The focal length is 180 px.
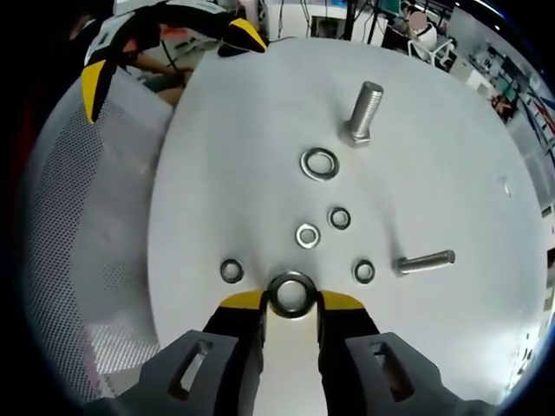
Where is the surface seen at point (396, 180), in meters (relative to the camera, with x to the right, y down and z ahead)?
(0.108, -0.030, 0.152)

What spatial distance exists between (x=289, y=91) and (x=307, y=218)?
170 millimetres

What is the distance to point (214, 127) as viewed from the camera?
0.180 metres

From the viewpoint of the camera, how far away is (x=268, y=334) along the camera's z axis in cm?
11.2

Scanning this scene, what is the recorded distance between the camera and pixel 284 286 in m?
0.125

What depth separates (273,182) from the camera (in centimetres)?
15.3

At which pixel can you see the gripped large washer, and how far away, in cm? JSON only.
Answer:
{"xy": [291, 276], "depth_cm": 12.7}

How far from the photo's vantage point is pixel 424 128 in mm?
181

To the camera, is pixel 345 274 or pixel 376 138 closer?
pixel 345 274

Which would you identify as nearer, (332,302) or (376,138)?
(332,302)

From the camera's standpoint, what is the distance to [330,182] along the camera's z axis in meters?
0.152

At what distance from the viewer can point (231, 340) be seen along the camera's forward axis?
0.192 feet

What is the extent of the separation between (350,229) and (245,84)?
0.232 meters

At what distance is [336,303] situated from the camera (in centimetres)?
8.6

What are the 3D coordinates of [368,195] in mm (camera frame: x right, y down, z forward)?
(73, -14, 147)

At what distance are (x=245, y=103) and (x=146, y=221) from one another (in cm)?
17.6

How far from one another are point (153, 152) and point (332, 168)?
0.213m

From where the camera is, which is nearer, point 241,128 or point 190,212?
point 190,212
